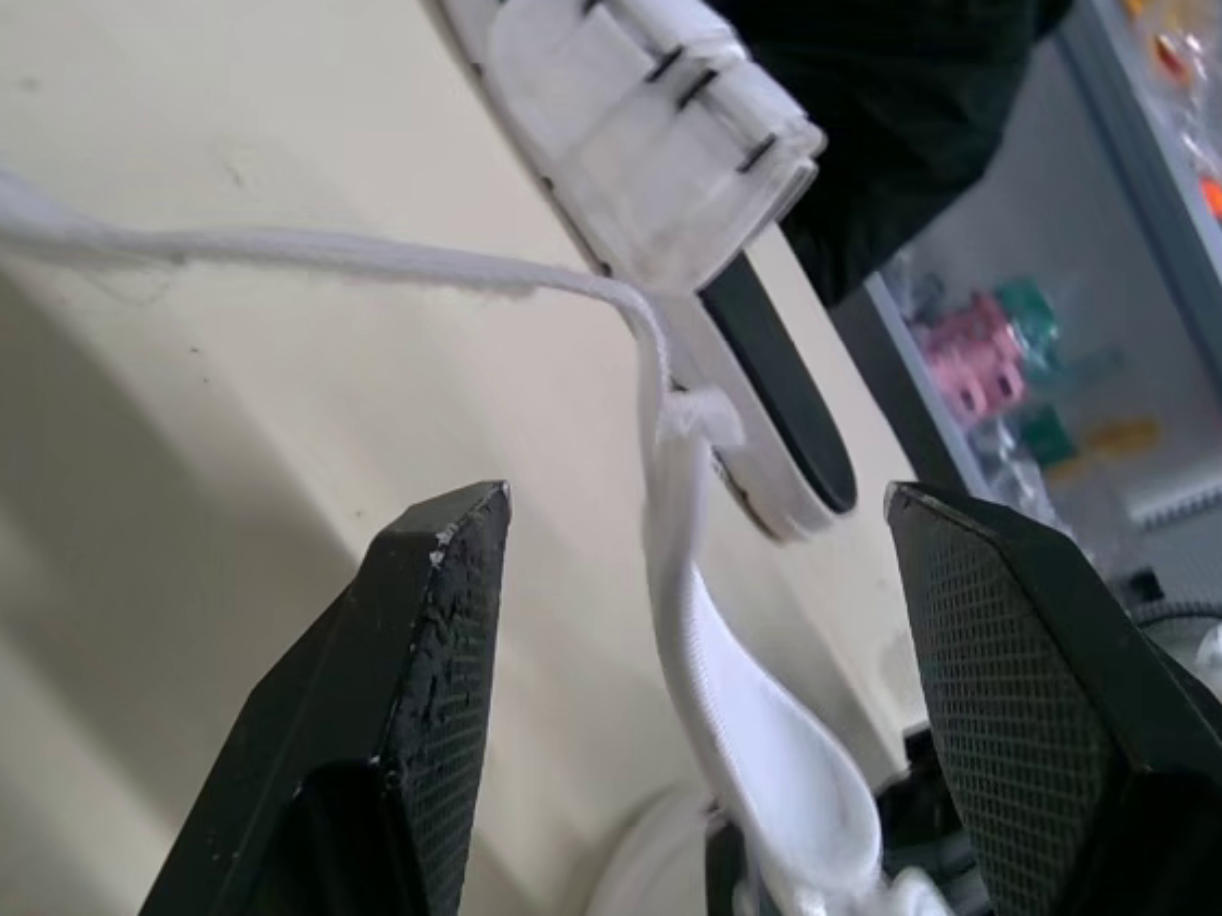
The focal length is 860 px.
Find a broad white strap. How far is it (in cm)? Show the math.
Location: (671, 150)
Edges: (552, 186), (730, 31)
Size in the image = sqrt((730 - 552)^2 + (186 - 31)^2) = 236 px
Actual size ≈ 7.7 cm
Depth = focal length * actual size / size in the image = 860 * 7.7 / 236 = 28.1 cm
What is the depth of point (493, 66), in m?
0.269
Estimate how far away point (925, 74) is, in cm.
80.0
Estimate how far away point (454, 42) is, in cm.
29.6
